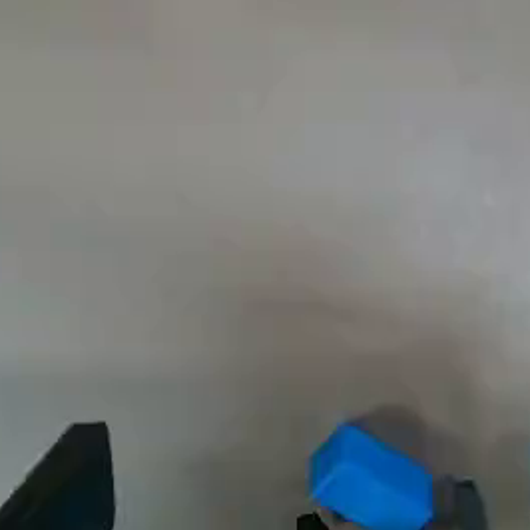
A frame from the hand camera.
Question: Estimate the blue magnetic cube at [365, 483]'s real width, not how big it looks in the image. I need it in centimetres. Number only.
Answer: 2.6

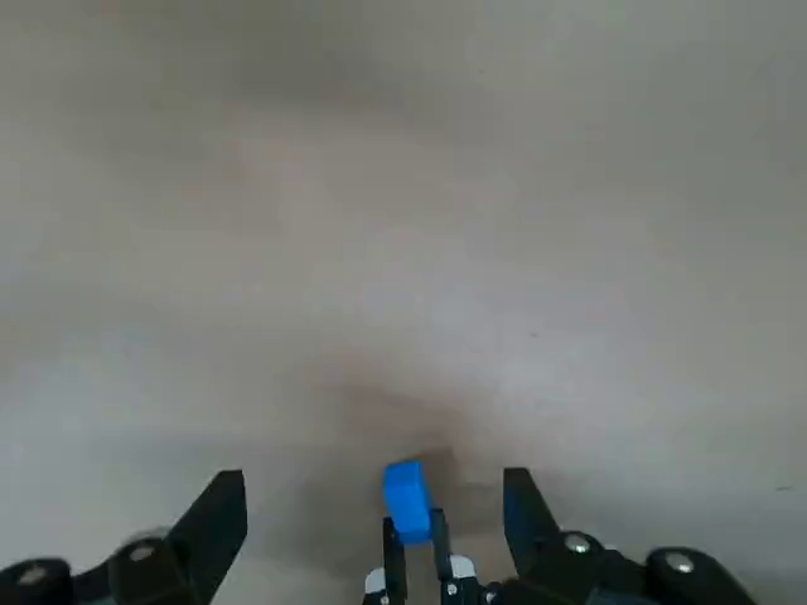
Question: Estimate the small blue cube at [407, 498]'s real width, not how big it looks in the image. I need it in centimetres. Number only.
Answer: 2.2

